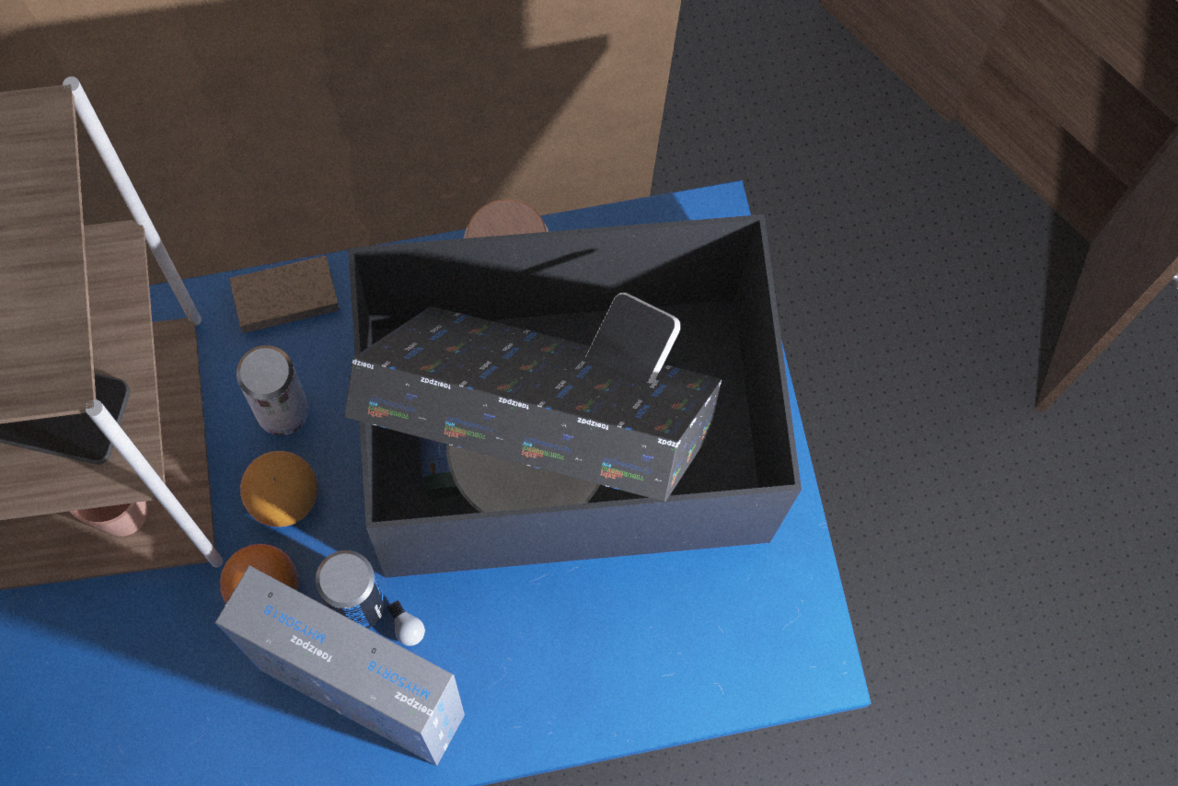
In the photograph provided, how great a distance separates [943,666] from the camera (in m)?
2.634

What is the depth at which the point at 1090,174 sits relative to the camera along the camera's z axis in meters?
2.846

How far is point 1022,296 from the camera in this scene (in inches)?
110.27

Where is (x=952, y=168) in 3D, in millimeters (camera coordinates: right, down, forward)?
(564, -347, 2859)

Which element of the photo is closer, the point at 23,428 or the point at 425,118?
the point at 23,428

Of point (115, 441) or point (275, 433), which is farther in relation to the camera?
point (275, 433)

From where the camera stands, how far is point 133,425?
1.558 m

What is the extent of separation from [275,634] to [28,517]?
41.5 centimetres

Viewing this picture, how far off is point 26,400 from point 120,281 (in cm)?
32.1

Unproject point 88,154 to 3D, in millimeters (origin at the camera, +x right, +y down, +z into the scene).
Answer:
(-602, -288, 2221)

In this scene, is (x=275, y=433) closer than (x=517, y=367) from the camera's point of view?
No

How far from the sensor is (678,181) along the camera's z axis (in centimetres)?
283.8

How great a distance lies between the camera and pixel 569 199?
2.662m

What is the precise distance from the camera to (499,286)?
1.786 meters

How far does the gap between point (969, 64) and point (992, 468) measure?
0.595 metres

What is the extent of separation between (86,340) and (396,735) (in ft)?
1.716

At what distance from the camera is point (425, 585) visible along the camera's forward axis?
5.905 feet
